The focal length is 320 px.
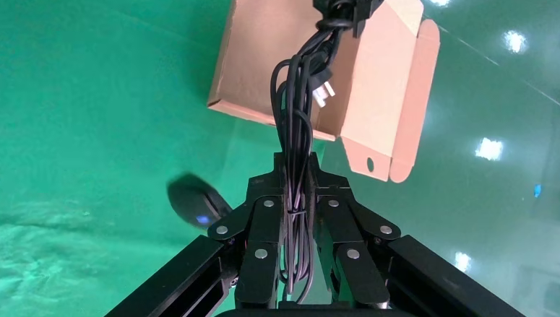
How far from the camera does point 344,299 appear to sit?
0.080 m

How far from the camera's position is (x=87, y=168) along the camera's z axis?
0.345m

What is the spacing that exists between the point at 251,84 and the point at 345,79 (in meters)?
0.129

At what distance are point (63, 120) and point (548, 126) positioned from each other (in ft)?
3.245

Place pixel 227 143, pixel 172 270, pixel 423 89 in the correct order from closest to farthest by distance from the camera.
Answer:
1. pixel 172 270
2. pixel 227 143
3. pixel 423 89

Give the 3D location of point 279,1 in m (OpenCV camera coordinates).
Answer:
(-0.001, -0.214, 0.428)

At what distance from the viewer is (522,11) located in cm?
68.5

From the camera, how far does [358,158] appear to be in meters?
0.507

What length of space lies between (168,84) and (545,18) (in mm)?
852

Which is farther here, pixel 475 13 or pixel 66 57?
pixel 475 13

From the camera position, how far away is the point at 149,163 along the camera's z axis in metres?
0.373

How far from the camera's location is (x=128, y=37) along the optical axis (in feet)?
1.159

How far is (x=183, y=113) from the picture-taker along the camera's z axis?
38.7cm

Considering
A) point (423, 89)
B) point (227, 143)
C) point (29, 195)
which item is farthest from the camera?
point (423, 89)

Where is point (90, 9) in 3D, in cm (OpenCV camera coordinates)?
(-20.4, -16.0, 33.6)

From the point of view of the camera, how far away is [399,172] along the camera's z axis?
1.806 feet

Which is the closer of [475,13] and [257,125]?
[257,125]

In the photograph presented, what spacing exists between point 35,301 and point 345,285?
1.295 feet

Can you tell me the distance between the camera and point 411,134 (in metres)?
0.556

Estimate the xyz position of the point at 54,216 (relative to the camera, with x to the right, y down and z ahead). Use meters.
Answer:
(-0.243, 0.063, 0.334)

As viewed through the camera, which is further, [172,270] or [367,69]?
[367,69]

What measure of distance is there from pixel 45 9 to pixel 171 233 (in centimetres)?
27.7

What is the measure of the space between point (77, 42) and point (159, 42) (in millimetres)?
83
